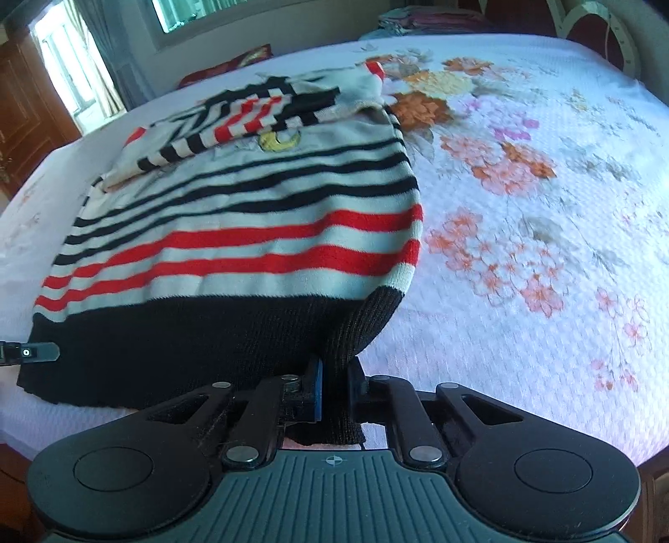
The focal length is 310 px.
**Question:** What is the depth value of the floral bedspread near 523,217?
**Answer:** The floral bedspread near 523,217 sits 21.1 cm from the camera.

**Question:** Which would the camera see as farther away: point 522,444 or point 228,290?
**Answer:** Measured from the camera, the farther of point 522,444 and point 228,290 is point 228,290.

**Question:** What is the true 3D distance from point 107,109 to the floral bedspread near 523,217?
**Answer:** The direct distance between point 107,109 and the floral bedspread near 523,217 works out to 451.3 cm.

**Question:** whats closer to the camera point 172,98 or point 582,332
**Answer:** In the comparison between point 172,98 and point 582,332, the closer to the camera is point 582,332.

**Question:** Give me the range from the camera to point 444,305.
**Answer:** Relative to the camera, point 444,305 sits at a depth of 18.2 cm.

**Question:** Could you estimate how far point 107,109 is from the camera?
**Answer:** The camera sees point 107,109 at a depth of 267.6 cm.

